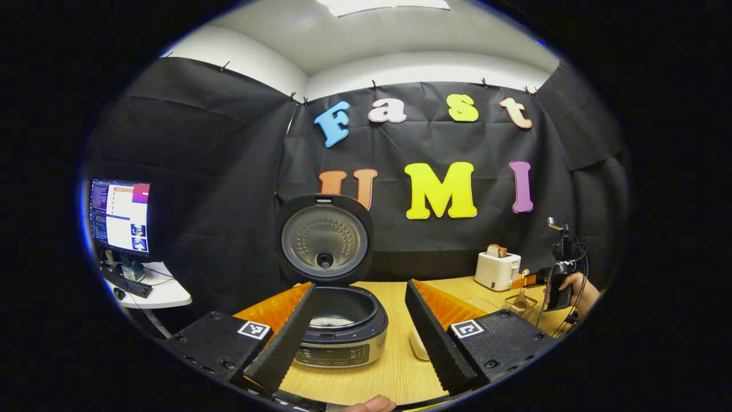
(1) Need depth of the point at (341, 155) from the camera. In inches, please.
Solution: approximately 38.3 inches
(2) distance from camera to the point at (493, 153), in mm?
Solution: approximately 717 millimeters
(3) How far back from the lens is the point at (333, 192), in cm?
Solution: approximately 95.7 centimeters
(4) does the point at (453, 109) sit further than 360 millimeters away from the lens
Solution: yes
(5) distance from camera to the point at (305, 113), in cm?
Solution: approximately 111.9 centimeters
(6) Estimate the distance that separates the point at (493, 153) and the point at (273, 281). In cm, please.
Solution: approximately 149.1 centimeters
